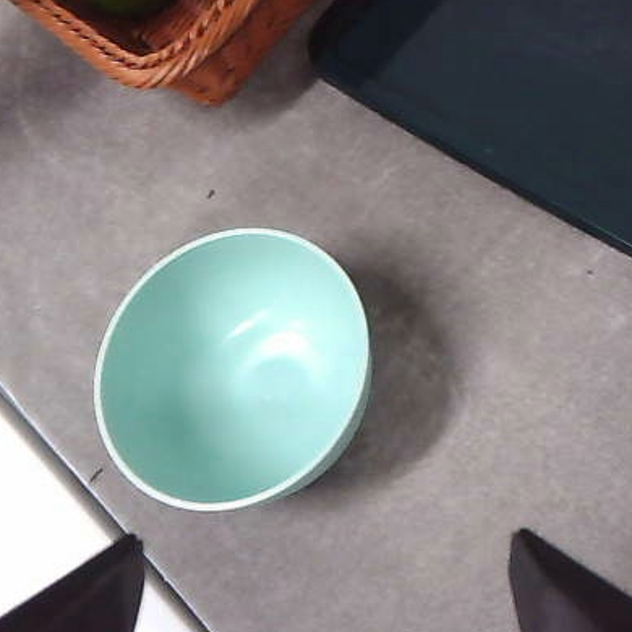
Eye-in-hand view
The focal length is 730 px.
[INFO] the bowl at pixel x=232, y=386 lateral offset from the fingertips: left 2 in
[INFO] fingertip approach distance the bowl at pixel x=232, y=386: 9 in
